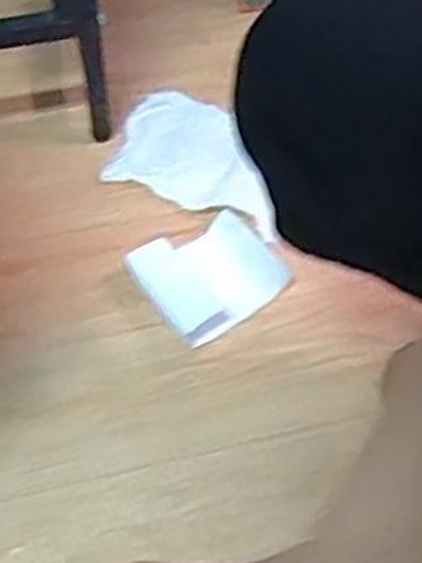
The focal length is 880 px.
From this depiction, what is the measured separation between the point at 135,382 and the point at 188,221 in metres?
0.166

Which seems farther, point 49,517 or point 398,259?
point 49,517

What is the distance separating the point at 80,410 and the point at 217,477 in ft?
0.400

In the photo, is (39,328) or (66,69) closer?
(39,328)

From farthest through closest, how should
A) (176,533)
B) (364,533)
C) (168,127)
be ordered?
(168,127)
(176,533)
(364,533)

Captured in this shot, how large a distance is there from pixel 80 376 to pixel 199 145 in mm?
274

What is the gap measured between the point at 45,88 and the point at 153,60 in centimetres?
12.4

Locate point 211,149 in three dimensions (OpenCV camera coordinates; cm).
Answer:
(0.1, -13.2, 87.1)

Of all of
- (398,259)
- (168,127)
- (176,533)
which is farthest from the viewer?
(168,127)

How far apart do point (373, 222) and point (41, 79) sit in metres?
0.543

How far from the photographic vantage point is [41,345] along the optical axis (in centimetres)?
75.1

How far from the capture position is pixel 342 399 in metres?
0.719

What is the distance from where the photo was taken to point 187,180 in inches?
33.38

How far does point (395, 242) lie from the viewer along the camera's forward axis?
0.533 metres

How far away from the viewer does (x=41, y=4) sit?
108.3 centimetres

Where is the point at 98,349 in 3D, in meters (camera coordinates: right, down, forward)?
(-0.095, 0.056, 0.752)

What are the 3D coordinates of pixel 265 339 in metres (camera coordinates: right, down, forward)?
(0.046, 0.047, 0.756)

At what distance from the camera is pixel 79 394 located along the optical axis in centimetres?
72.7

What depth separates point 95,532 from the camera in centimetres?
65.9

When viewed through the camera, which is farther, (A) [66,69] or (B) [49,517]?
(A) [66,69]

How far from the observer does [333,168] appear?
1.635ft

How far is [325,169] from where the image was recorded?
497 millimetres

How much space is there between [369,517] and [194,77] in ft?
2.356
